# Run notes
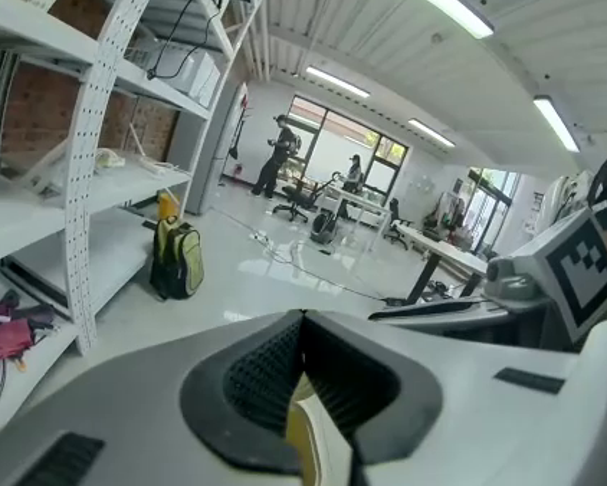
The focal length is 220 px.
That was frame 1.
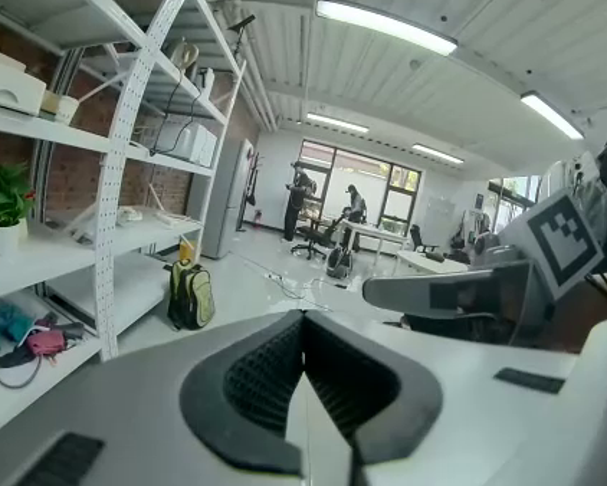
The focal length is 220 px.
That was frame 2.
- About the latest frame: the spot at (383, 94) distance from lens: 2.8 meters
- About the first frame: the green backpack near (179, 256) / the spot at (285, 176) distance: 3.7 meters
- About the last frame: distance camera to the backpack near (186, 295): 1.3 meters
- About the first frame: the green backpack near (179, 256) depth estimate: 1.1 meters
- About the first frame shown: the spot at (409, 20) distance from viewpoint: 1.5 meters
